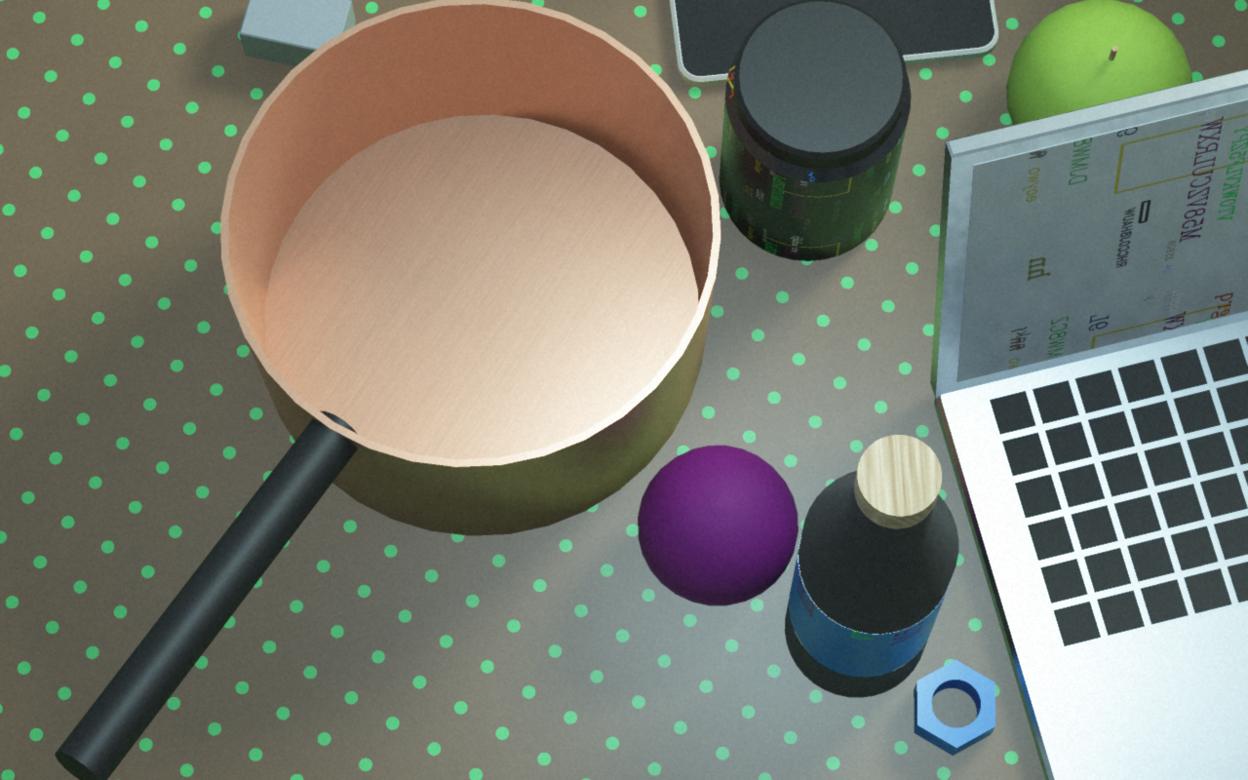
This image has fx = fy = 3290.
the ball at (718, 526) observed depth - 1.33 meters.
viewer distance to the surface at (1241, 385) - 1.40 meters.
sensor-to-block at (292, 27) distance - 1.44 meters.
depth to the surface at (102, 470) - 1.40 meters.
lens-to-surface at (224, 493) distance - 1.40 meters.
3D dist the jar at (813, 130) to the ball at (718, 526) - 0.16 meters.
